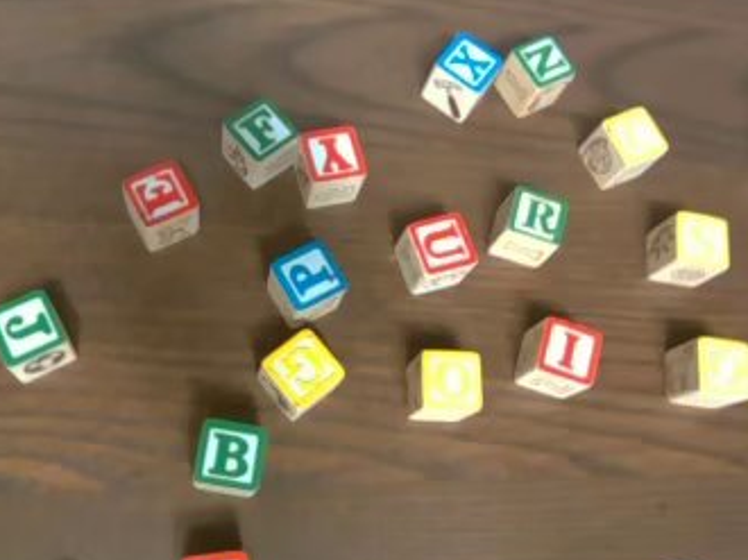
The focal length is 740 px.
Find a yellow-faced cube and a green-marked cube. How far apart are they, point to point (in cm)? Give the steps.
Yellow-faced cube: at (447, 397), depth: about 36.0 cm
Green-marked cube: at (230, 443), depth: about 34.2 cm
Difference across the image: about 10.7 cm
Depth difference = 36.0 - 34.2 = 1.8 cm
Total distance = sqrt(difference across the image^2 + depth difference^2) = sqrt(10.7^2 + 1.8^2) = 10.9 cm
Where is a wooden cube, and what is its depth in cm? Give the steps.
Position in the image: (23, 323)
Edge pixels: (0, 351), (60, 323)
Size in pixels = sqrt((60 - 0)^2 + (351 - 323)^2) = 66 px
Actual size: about 3.0 cm
Distance = focal length * actual size / size in pixels = 740 * 3.0 / 66 = 33.6 cm
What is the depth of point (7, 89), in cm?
41.4
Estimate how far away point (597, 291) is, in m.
0.417
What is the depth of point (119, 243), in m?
0.395
